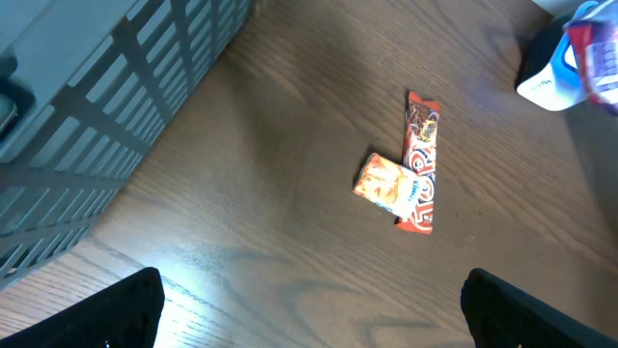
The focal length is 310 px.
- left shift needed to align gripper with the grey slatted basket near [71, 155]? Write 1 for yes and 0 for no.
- 1
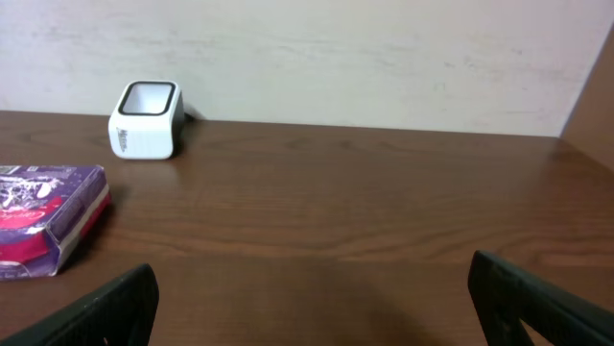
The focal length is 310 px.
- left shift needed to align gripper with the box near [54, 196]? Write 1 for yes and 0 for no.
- 1
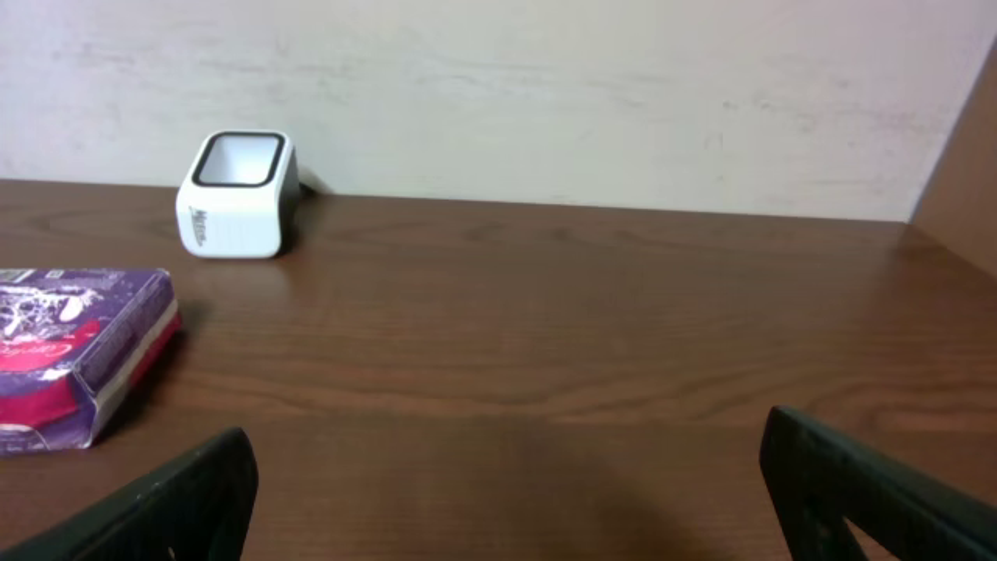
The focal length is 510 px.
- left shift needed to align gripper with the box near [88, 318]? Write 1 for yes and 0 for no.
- 1
